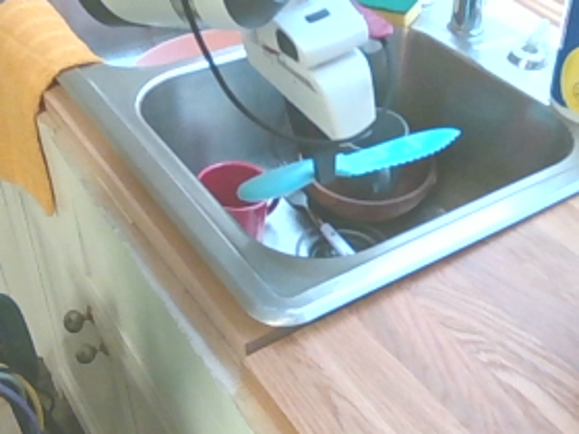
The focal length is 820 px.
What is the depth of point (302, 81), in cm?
72.3
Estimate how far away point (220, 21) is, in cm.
59.3
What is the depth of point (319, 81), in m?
0.67
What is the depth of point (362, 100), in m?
0.69
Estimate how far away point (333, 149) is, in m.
0.80
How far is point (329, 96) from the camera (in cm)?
67.1
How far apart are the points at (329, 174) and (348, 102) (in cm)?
15.6
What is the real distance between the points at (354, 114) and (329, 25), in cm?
7.7
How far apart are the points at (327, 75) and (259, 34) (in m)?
0.07
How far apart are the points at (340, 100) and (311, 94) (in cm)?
4.4
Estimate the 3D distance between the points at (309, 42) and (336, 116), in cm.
6.7
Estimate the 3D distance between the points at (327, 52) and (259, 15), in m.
0.09
